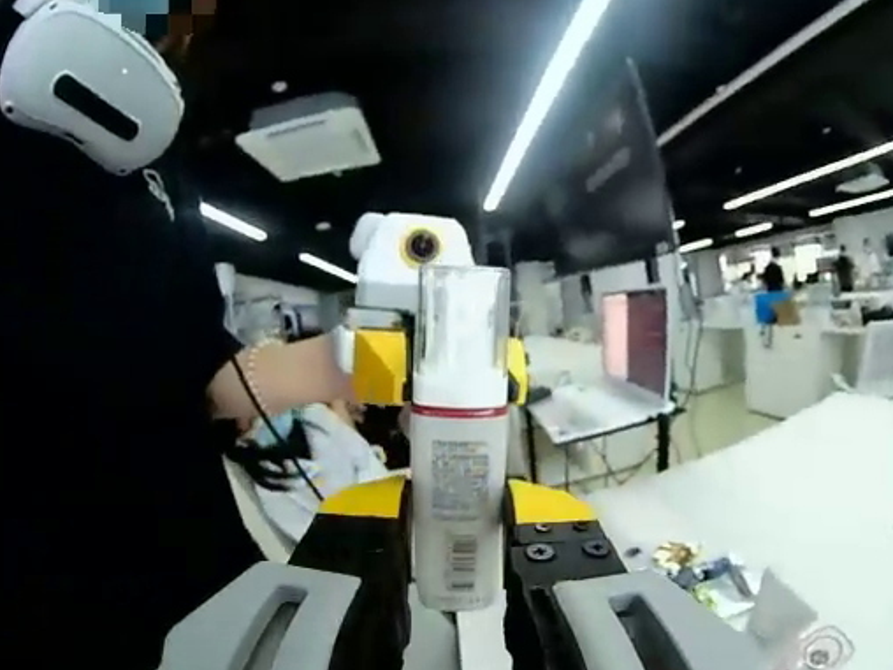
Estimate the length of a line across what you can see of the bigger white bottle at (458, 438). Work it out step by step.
True span: about 2.8 cm
Edges: (411, 438), (506, 439)
Apparent span = sqrt((506 - 411)^2 + (439 - 438)^2) = 95 px
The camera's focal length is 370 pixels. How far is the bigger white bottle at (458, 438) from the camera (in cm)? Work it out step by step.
Depth = focal length * true span / apparent span = 370 * 2.8 / 95 = 10.9 cm
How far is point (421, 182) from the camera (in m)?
4.20
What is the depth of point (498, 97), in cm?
271.3
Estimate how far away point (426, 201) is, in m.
4.77
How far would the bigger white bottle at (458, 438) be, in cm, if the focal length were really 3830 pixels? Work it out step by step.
Depth = focal length * true span / apparent span = 3830 * 2.8 / 95 = 112.9 cm
